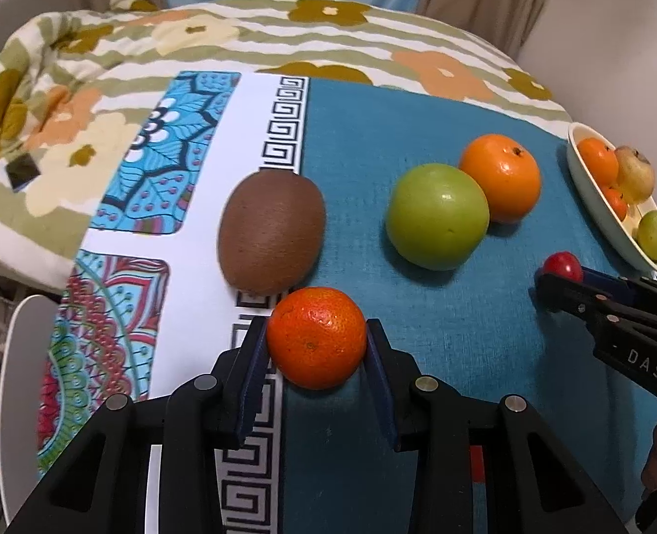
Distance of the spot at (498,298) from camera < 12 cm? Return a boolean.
false
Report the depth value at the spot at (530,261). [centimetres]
17.5 cm
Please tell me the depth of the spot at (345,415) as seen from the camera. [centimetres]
12.4 cm
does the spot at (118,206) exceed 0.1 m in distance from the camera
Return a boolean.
true
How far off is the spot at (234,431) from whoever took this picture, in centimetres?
6.3 cm
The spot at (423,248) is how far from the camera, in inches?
5.3 in
